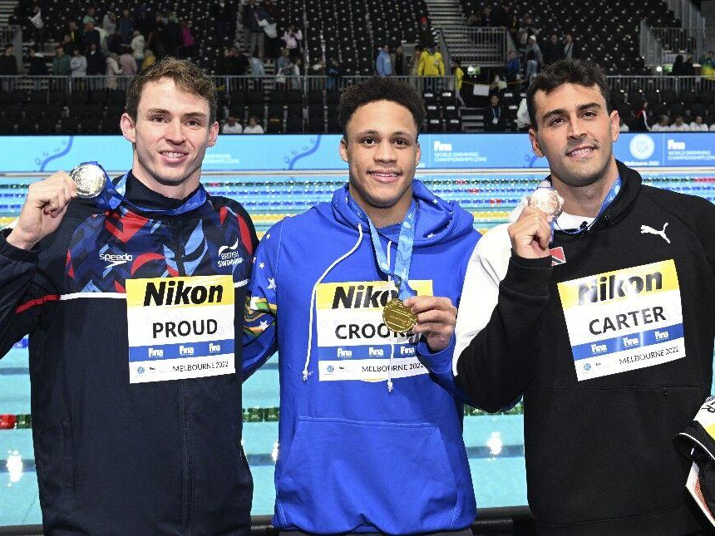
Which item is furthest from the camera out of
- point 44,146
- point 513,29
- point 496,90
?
point 513,29

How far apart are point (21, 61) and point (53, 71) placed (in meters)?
2.90

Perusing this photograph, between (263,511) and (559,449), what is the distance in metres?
1.86

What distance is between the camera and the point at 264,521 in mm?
2744

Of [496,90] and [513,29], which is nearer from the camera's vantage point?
[496,90]

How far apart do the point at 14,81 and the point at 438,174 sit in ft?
29.1

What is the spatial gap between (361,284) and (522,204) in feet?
1.56

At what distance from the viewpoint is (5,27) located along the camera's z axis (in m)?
19.9

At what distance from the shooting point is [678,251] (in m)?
2.18

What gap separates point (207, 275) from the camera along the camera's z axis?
225 cm

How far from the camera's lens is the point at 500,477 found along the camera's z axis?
12.9 ft

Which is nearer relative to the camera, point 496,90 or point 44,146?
point 44,146

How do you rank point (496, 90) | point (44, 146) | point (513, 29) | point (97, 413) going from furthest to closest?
point (513, 29)
point (496, 90)
point (44, 146)
point (97, 413)

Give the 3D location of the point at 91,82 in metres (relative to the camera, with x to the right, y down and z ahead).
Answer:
(-5.22, -3.63, 16.89)

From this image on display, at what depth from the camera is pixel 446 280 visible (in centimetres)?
228

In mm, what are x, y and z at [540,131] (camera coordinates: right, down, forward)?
(497, -370, 2314)

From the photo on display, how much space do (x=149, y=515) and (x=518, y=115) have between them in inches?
594

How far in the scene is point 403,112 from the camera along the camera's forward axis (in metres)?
2.33

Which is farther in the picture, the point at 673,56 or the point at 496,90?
the point at 673,56

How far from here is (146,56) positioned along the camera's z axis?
17683 millimetres

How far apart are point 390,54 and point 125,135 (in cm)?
1801

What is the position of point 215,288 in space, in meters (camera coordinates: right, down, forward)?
(-0.37, 0.05, 2.25)

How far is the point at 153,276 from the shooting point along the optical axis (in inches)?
87.1
